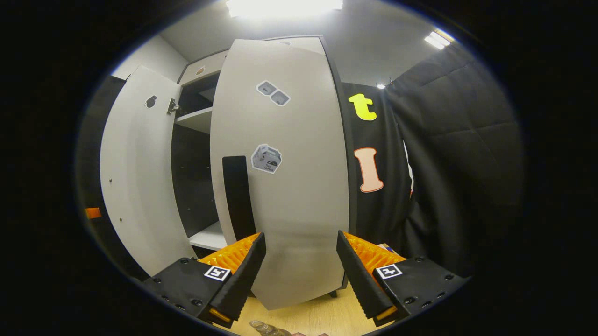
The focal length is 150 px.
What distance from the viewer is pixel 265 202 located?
0.944ft

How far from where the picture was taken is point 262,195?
0.29m

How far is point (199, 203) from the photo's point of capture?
464 millimetres

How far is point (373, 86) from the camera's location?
3.329 ft

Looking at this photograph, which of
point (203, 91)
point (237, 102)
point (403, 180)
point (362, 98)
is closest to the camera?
point (237, 102)

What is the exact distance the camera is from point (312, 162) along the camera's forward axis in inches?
11.42

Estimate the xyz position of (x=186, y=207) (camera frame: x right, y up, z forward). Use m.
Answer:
(-0.386, -0.138, 0.386)

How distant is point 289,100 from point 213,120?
0.18m

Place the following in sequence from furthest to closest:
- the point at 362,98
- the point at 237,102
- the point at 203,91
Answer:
the point at 362,98, the point at 203,91, the point at 237,102

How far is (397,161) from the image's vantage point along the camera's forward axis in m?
0.87

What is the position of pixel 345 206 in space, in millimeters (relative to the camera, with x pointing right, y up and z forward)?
(95, -82, 293)

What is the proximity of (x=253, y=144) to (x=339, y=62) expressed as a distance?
1.44 metres

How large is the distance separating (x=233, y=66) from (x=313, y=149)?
34.4 cm

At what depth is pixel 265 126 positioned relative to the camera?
28.6cm

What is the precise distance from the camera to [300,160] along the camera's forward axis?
0.950 ft

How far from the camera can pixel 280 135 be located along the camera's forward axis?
288 mm

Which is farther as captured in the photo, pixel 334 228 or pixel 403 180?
pixel 403 180

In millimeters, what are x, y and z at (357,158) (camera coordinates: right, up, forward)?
(354, 93, 870)

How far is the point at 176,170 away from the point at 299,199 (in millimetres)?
411

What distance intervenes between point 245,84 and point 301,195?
31.9 cm

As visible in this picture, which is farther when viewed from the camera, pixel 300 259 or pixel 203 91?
pixel 203 91

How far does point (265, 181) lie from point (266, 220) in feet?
0.30

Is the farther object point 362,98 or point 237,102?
point 362,98
